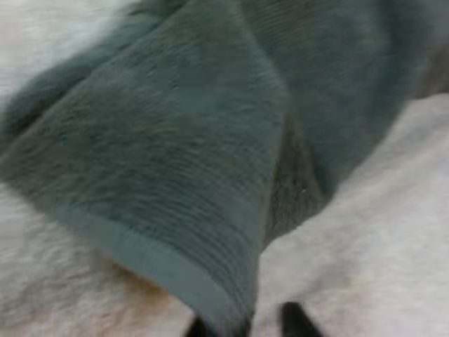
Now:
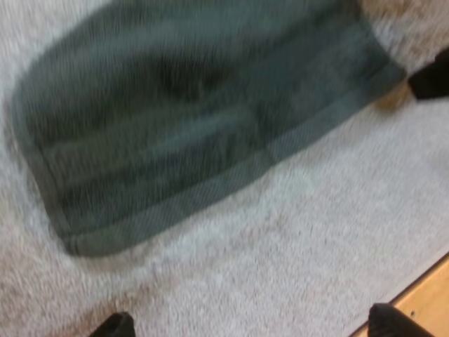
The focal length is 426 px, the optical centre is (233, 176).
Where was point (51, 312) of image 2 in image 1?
out of view
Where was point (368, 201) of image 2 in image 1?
out of view
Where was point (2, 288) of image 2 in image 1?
out of view
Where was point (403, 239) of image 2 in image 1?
out of view
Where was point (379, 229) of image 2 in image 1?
out of view
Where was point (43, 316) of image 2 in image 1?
out of view
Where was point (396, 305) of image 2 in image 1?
out of view
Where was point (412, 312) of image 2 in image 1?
out of view
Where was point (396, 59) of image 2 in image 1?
out of view
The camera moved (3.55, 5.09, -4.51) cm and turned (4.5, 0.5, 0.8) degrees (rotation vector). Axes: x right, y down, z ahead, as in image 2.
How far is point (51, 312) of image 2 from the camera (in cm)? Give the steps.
Match in image 1: out of view, so can't triangulate
Depth ≈ 21.8 cm
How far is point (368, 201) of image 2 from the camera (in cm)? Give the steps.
Match in image 1: out of view, so can't triangulate
Depth ≈ 30.9 cm
